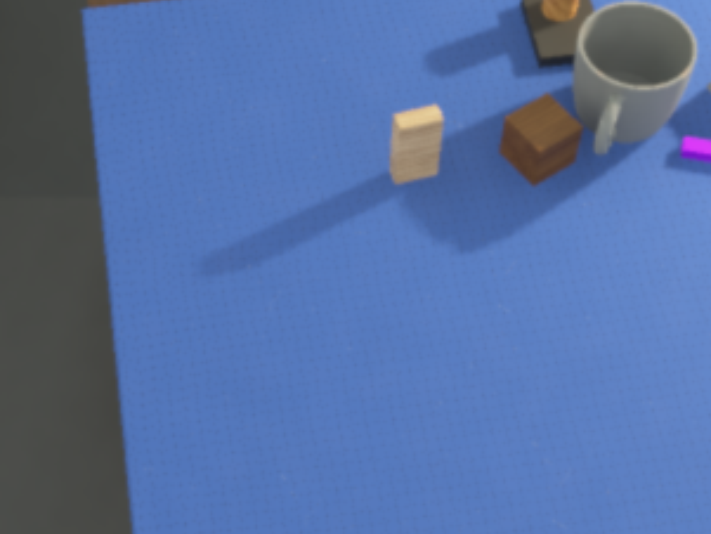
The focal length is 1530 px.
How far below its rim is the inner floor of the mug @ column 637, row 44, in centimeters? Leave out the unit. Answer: 6.4
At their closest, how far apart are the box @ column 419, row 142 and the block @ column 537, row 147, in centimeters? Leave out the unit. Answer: 5.0
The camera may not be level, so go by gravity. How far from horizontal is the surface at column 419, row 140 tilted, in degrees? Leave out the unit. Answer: 90
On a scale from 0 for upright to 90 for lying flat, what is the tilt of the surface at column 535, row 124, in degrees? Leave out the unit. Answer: 89
